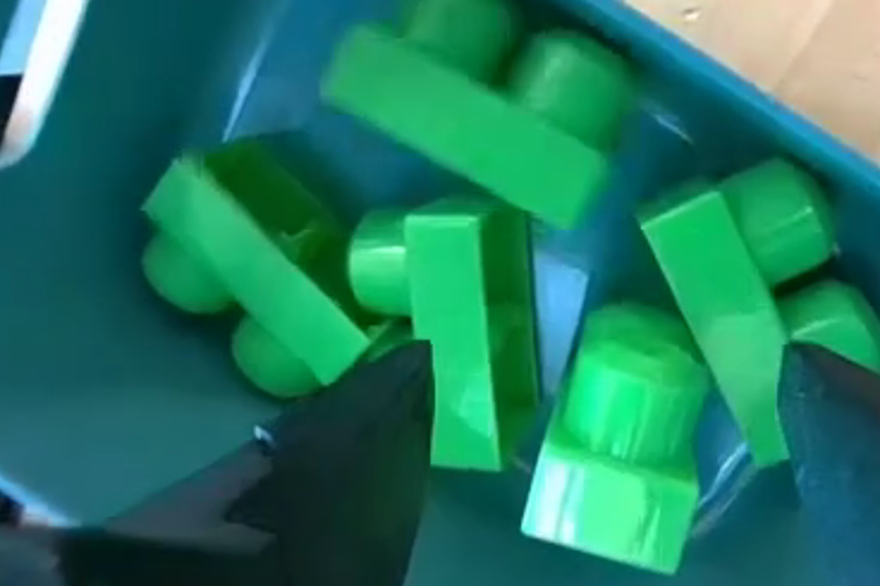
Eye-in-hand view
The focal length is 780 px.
Tell me how much farther the gripper must advance to line up with the piled green blocks at (500, 321). Answer in a sentence.
Depth-wise, along the approach, the piled green blocks at (500, 321) lies in front of the fingers by 6.7 centimetres.
Does the piled green blocks at (500, 321) sit on the left-hand side of the gripper in this picture?
yes
